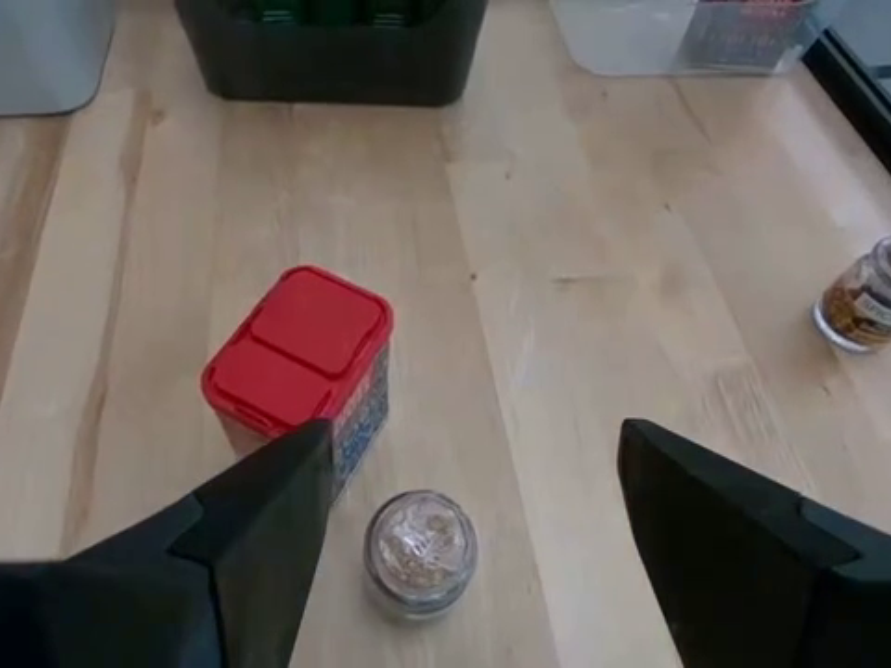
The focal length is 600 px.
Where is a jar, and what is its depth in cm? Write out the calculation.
Position in the image: (420, 546)
Edge pixels: (388, 500), (455, 602)
Span in pixels = sqrt((455 - 388)**2 + (602 - 500)**2) = 122 px
True span ~ 4.0 cm
Distance from the camera = focal length * true span / span in pixels = 600 * 4.0 / 122 = 19.7 cm
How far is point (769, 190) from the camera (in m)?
0.385
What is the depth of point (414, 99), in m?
0.403
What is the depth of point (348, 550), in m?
0.251
